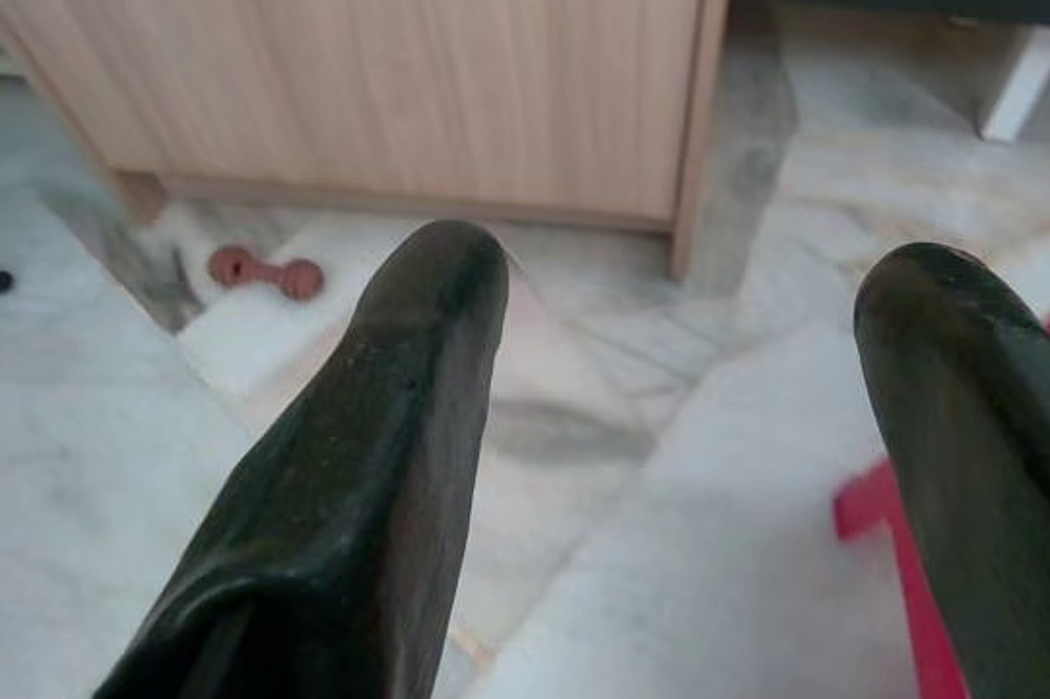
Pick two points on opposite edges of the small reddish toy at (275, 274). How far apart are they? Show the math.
True size ~ 12.0 cm
Edges: (208, 261), (322, 284)
Size in pixels = sqrt((322 - 208)**2 + (284 - 261)**2) = 116 px
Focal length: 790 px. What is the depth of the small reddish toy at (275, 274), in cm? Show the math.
Distance = focal length * true size / size in pixels = 790 * 12.0 / 116 = 81.7 cm
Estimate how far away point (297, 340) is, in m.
0.759
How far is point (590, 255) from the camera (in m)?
0.842
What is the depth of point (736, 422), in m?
0.724
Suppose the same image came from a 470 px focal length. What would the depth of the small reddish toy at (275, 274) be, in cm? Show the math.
Distance = focal length * true size / size in pixels = 470 * 12.0 / 116 = 48.6 cm
